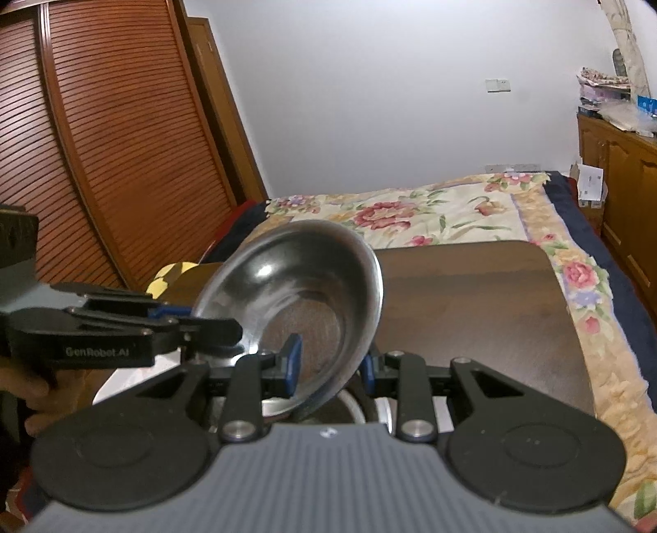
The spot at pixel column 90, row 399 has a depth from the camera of 13 in.
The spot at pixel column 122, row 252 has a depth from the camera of 35 in.
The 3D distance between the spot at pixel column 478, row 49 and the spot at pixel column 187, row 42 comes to 67 in.
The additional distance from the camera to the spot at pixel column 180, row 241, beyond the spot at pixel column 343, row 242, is 38 in.
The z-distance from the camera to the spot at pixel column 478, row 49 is 54 in.
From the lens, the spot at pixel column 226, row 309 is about 8 in away.
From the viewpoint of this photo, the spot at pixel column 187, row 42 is 40 in away.
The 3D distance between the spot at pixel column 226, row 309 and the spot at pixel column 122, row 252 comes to 37 in.
